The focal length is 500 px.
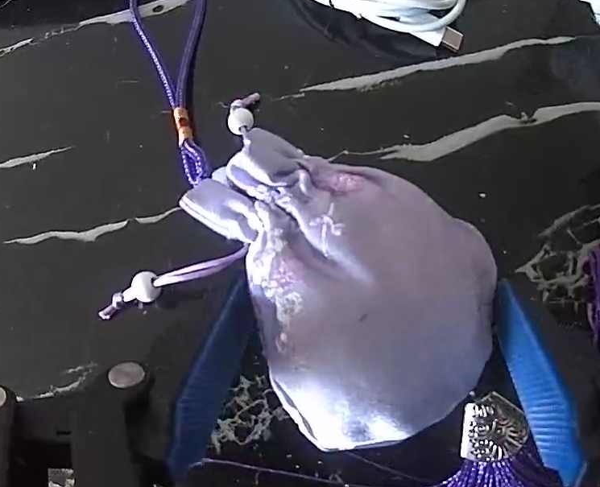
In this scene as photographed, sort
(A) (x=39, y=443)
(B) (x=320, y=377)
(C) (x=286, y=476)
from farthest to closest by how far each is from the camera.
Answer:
(C) (x=286, y=476)
(B) (x=320, y=377)
(A) (x=39, y=443)

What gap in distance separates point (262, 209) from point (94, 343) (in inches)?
2.69

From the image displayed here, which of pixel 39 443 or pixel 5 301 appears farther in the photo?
pixel 5 301

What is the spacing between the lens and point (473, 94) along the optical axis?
0.15m

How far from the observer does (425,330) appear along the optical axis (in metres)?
0.10

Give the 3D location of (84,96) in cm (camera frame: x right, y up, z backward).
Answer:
(-7.8, 4.8, -15.8)

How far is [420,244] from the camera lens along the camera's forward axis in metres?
0.10

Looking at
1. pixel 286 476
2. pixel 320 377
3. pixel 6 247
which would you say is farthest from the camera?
pixel 6 247

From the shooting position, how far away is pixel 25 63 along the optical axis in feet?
0.54

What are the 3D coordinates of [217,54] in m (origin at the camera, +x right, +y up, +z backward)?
(-0.030, 0.063, -0.159)

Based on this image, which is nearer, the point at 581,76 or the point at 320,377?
the point at 320,377

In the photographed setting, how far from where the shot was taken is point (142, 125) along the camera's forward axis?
0.500ft

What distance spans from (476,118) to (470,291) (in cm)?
6.8

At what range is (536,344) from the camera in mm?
86

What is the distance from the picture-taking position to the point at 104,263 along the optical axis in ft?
0.46

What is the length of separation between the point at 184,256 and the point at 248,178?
0.04m

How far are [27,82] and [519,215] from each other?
0.587 ft

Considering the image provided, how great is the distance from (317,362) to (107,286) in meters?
0.07

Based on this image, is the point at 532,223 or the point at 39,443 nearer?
the point at 39,443

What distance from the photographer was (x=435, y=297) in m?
0.10

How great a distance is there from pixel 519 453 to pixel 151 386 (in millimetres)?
88

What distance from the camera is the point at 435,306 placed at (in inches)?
3.92

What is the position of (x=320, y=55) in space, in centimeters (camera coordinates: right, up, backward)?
(0.6, 6.2, -15.6)
